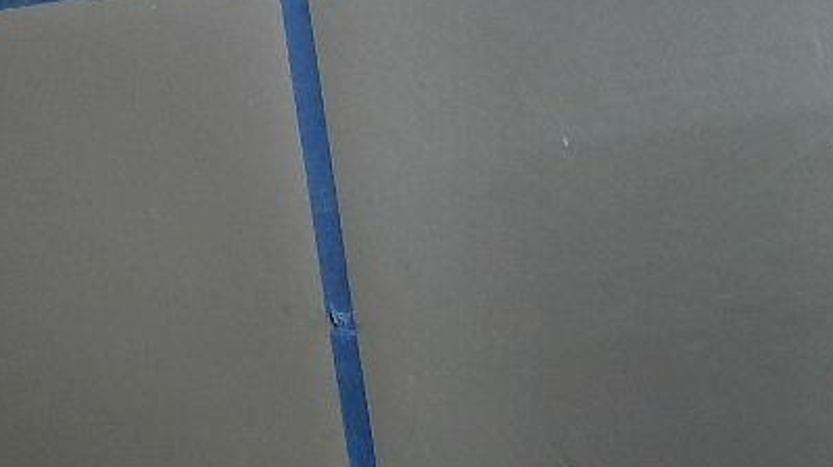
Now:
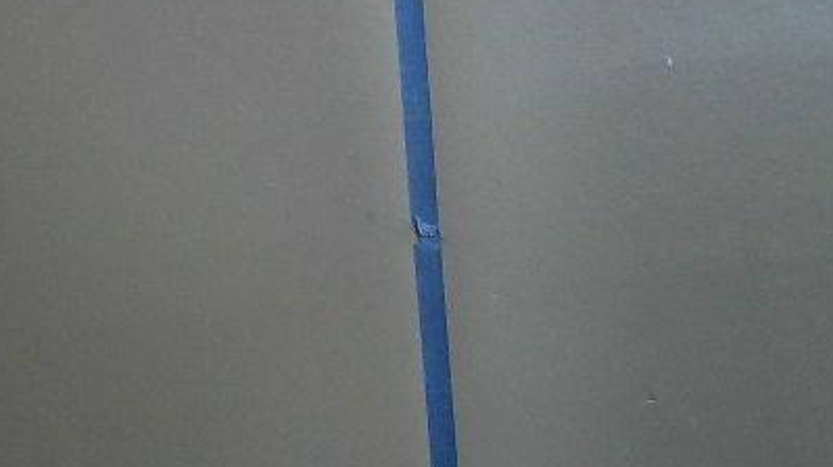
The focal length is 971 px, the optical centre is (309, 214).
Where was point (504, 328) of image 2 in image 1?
[423, 409]
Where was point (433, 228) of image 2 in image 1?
[347, 316]
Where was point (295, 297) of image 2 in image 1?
[217, 391]
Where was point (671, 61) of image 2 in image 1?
[567, 141]
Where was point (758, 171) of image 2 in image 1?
[660, 242]
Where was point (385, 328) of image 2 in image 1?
[307, 416]
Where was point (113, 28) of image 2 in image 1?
[22, 140]
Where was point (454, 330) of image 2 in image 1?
[375, 414]
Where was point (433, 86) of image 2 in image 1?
[338, 178]
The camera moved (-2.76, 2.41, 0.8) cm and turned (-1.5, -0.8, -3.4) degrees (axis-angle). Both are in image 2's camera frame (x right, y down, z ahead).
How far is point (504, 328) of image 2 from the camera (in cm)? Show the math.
Same point in image 1: (423, 409)
Lens distortion: small
Without the rotation = (423, 409) rotated by (1.5, 0.8, 3.4) degrees = (425, 390)
Parallax in x = 425 − 504 = -79 px
Pixels from centre = 425 − 309 = 116 px
Depth = (focal length × move right − pixels from centre × move ahead) / parallax = (971 × (-2.76) − 116 × 0.8) / (-79) = (-2679.96 − 92.8) / (-79) = -2772.76 / (-79) = 35.1 cm
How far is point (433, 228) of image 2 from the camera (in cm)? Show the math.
Same point in image 1: (347, 316)
Lens distortion: small
Without the rotation = (347, 316) rotated by (1.5, 0.8, 3.4) degrees = (355, 293)
Parallax in x = 355 − 433 = -78 px
Pixels from centre = 355 − 309 = 46 px
Depth = (focal length × move right − pixels from centre × move ahead) / parallax = (971 × (-2.76) − 46 × 0.8) / (-78) = (-2679.96 − 36.8) / (-78) = -2716.76 / (-78) = 34.8 cm
